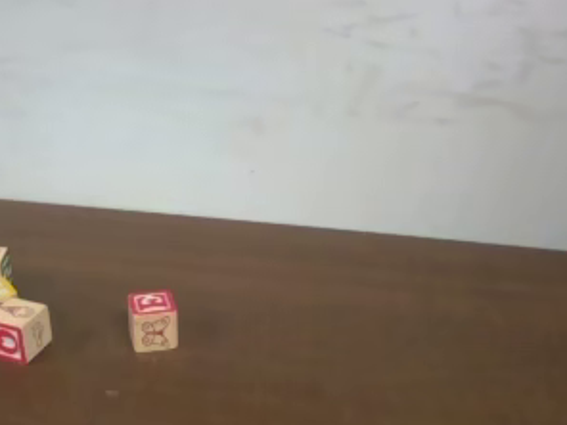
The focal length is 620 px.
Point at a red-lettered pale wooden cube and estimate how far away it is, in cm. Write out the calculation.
Pixel: (154, 305)
Edge pixels: (153, 291), (153, 351)
Size in the image = 351 − 291 = 60 px
True size ≈ 4.0 cm
Distance = focal length × true size / size in the image = 620 × 4.0 / 60 = 41.3 cm
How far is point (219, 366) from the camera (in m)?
0.412
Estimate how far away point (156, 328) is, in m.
0.420
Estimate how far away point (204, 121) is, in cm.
59.1
